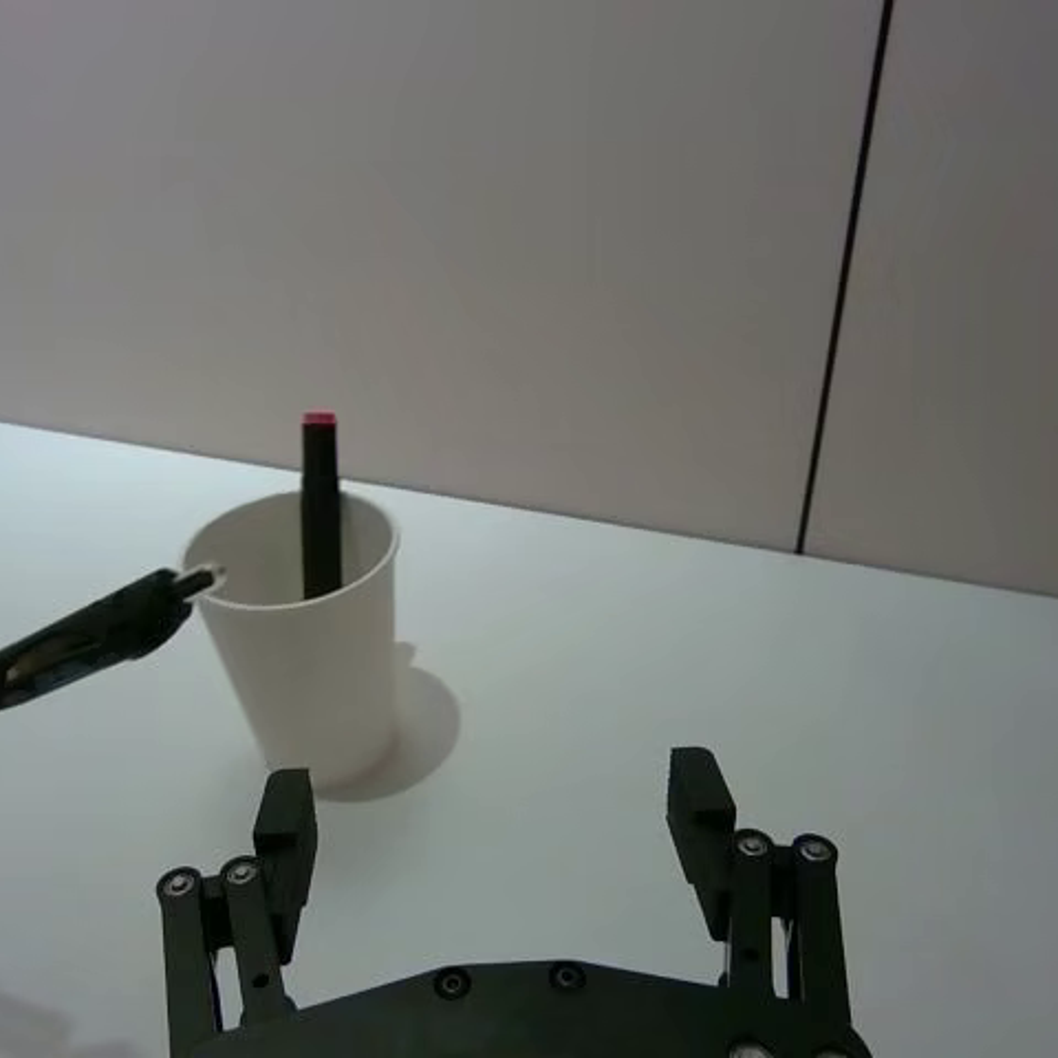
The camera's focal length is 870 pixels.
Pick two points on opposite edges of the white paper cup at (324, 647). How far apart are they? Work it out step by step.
True size: about 12.3 cm
Opposite edges: (272, 497), (367, 768)
Size in pixels = sqrt((367 - 272)^2 + (768 - 497)^2) = 287 px
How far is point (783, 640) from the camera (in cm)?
43.0
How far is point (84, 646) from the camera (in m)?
0.169
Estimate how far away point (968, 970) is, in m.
0.292
